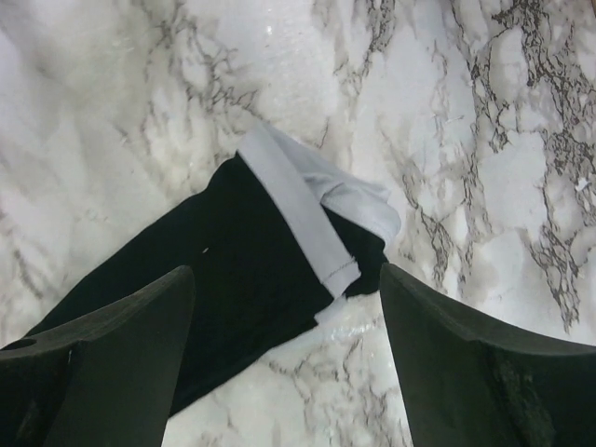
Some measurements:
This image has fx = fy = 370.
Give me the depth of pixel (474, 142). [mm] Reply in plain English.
The z-distance from the camera to pixel (474, 142) is 212 millimetres.
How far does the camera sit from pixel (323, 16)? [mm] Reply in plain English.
The distance from the camera to pixel (323, 16) is 200 millimetres.
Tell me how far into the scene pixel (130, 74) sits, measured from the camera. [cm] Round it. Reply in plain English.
In this image, the depth of pixel (130, 74) is roughly 20 centimetres.
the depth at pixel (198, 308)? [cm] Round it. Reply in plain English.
Pixel (198, 308) has a depth from the camera of 20 centimetres.
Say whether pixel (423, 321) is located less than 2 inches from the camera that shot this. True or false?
False.
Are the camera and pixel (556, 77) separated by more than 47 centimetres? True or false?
False.
